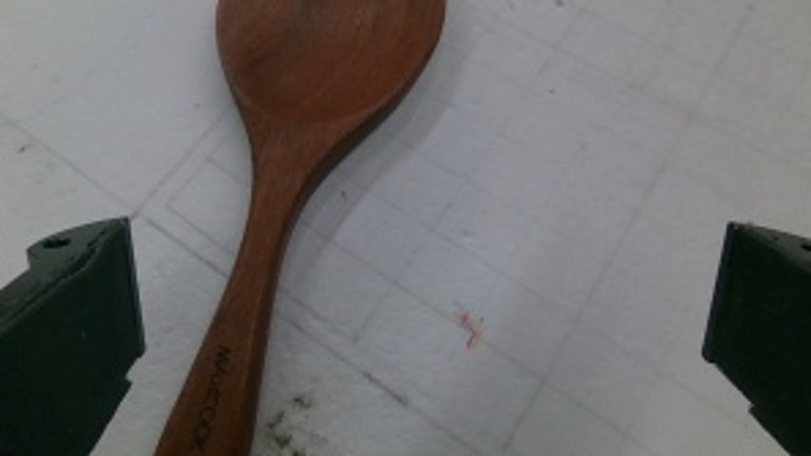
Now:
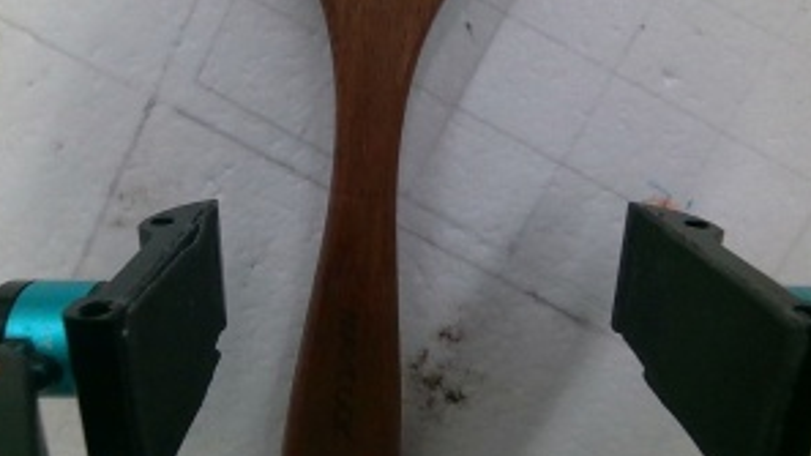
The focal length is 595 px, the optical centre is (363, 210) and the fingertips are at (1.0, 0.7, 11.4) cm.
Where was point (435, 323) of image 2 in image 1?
[292, 390]
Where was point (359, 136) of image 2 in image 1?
[256, 232]
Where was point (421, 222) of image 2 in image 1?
[294, 313]
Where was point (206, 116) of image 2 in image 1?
[166, 227]
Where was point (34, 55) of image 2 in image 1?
[70, 179]
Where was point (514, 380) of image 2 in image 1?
[347, 447]
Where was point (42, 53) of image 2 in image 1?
[75, 179]
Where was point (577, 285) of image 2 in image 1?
[401, 372]
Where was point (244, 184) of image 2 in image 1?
[179, 273]
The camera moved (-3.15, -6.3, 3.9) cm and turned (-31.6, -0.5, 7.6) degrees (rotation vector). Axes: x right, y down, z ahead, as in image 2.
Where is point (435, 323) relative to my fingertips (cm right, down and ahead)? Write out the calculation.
In image 1: (292, 390)
Lens distortion: small
With the camera's turn undone = (292, 390) rotated by (31.6, 0.5, -7.6) degrees = (300, 62)
Parallax in y = 62 - 323 = -261 px
Pixels from centre = 62 - 210 = -148 px
Depth = (focal length * move down - pixels from centre * move ahead) / parallax = (595 * (-6.3) - (-148) * 3.9) / (-261) = (-3748.5 - (-577.2)) / (-261) = -3171.3 / (-261) = 12.2 cm
Right of the camera = (x - centre x) * depth / focal length = (435 - 363) * 12.2 / 595 = 1.5 cm
Down from the camera = (y - centre y) * depth / focal length = (323 - 210) * 12.2 / 595 = 2.3 cm
Offset = (right, down, depth) - fingertips = (1.5, 2.3, 12.2) - (1.0, 0.7, 11.4) = (0.5, 1.6, 0.8) cm
Between the fingers? maybe
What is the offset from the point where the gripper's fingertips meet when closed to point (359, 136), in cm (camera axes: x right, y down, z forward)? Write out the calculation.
In image 1: (256, 232)
Lens distortion: small
With the camera's turn undone = (256, 232) rotated by (31.6, 0.5, -7.6) degrees = (227, -108)
Parallax in y = -108 - 136 = -244 px
Pixels from centre = -108 - 210 = -318 px
Depth = (focal length * move down - pixels from centre * move ahead) / parallax = (595 * (-6.3) - (-318) * 3.9) / (-244) = (-3748.5 - (-1240.2)) / (-244) = -2508.3 / (-244) = 10.3 cm
Right of the camera = (x - centre x) * depth / focal length = (359 - 363) * 10.3 / 595 = -0.1 cm
Down from the camera = (y - centre y) * depth / focal length = (136 - 210) * 10.3 / 595 = -1.3 cm
Offset = (right, down, depth) - fingertips = (-0.1, -1.3, 10.3) - (1.0, 0.7, 11.4) = (-1.1, -2.0, -1.1) cm
Between the fingers? no
